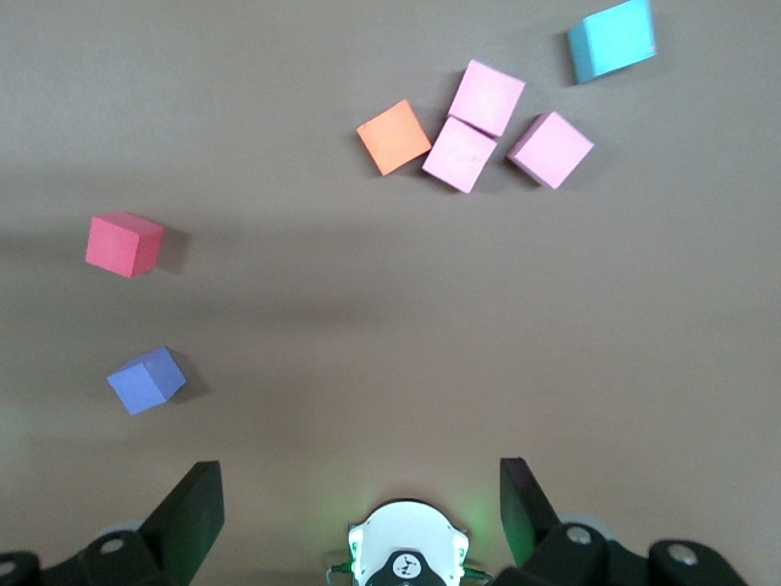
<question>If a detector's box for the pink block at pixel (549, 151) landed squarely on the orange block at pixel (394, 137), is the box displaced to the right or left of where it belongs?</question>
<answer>Left.</answer>
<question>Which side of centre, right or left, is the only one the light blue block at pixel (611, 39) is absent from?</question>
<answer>Left.</answer>
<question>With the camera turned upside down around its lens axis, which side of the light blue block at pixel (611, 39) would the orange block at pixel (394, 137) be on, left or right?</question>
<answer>Right.</answer>
